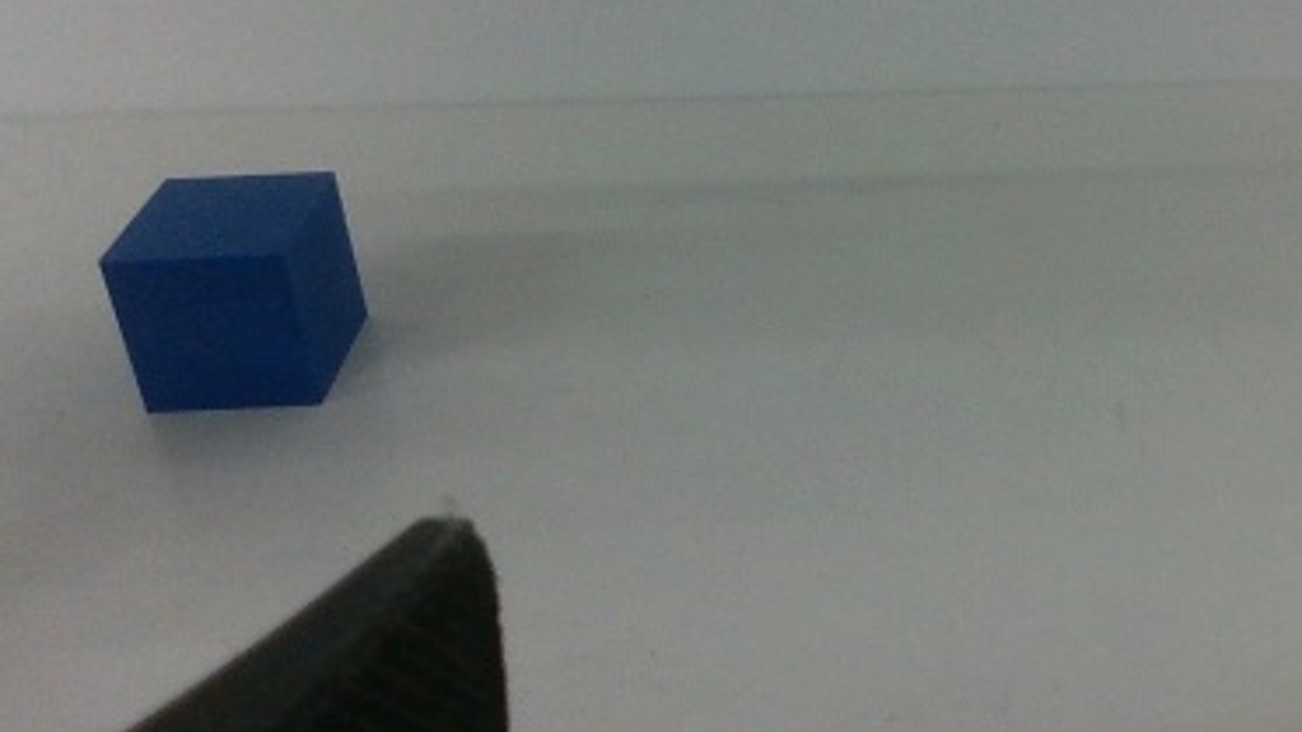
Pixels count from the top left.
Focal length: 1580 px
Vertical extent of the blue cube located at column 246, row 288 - 2 inches
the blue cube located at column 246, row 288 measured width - 3 inches
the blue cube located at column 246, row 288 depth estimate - 17 inches
